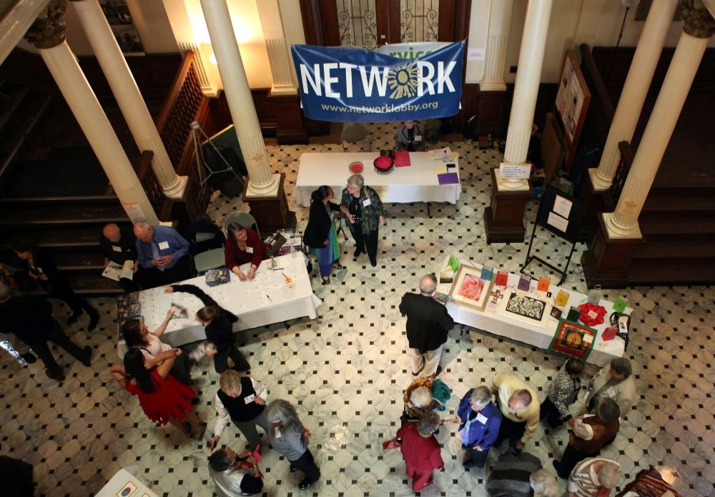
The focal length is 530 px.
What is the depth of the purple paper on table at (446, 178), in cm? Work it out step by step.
Edge pixels: (437, 180), (458, 177)
Real size ≈ 31.7 cm
Size in the image = √((458 - 437)² + (180 - 177)²) = 21 px
Depth = focal length · real size / size in the image = 530 · 31.7 / 21 = 800.0 cm
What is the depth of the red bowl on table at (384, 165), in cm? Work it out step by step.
Edge pixels: (373, 164), (394, 164)
Real size ≈ 32.8 cm
Size in the image = 394 - 373 = 21 px
Depth = focal length · real size / size in the image = 530 · 32.8 / 21 = 827.8 cm
